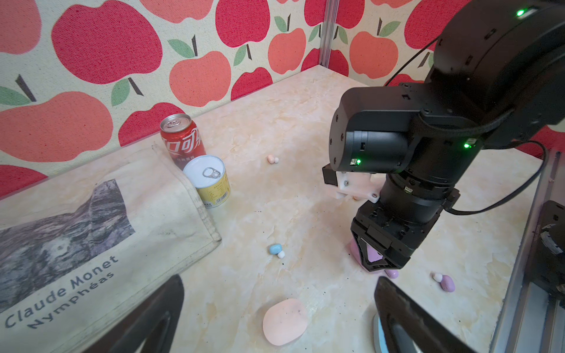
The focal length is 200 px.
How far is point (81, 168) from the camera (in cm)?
44.4
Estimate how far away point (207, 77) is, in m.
0.586
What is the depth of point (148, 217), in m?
0.282
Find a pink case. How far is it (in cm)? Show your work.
Position in the image: (284, 321)
Endpoints: (263, 332), (306, 311)
Size in the image = sqrt((306 - 263)**2 + (332 - 311)**2) = 48 px
Real size ~ 5.8 cm
Distance from the camera = focal length * real size / size in the image = 200 * 5.8 / 48 = 24.2 cm
